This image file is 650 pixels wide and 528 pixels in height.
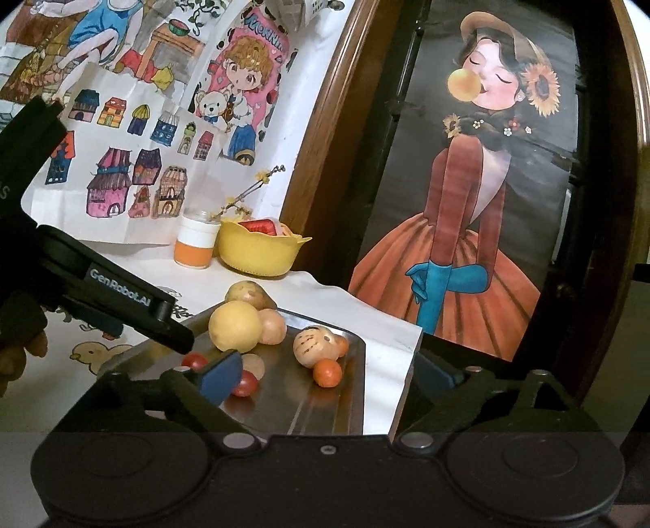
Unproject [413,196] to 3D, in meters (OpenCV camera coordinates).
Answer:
(0.260, -0.255, 0.877)

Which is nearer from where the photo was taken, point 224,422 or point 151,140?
point 224,422

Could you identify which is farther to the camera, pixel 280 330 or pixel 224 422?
pixel 280 330

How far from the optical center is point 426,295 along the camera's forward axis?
0.898m

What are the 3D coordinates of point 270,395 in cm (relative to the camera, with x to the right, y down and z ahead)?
(-5.1, 10.3, 25.4)

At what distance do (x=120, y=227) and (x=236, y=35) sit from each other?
0.450 m

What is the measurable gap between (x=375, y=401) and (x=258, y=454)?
10.51 inches

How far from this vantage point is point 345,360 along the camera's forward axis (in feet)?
1.190

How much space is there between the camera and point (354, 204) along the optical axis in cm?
93.6

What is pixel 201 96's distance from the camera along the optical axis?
472mm

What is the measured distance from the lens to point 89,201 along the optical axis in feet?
1.140

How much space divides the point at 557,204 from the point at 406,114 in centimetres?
56.5

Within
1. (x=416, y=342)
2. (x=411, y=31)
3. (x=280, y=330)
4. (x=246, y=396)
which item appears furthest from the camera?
(x=411, y=31)

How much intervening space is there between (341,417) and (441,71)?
41.52 inches

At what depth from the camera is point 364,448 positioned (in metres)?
0.054

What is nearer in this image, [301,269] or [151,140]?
[151,140]

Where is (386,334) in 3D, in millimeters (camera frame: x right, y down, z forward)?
(103, 96, 525)

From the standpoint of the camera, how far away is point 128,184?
39.9 centimetres

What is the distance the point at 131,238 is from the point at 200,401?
49.3cm

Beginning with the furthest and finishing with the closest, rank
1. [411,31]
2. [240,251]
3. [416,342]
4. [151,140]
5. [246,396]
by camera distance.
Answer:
[411,31] → [240,251] → [416,342] → [151,140] → [246,396]

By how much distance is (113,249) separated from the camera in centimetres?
42.6

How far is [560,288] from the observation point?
29.76 inches

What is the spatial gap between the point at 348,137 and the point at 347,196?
0.639 ft
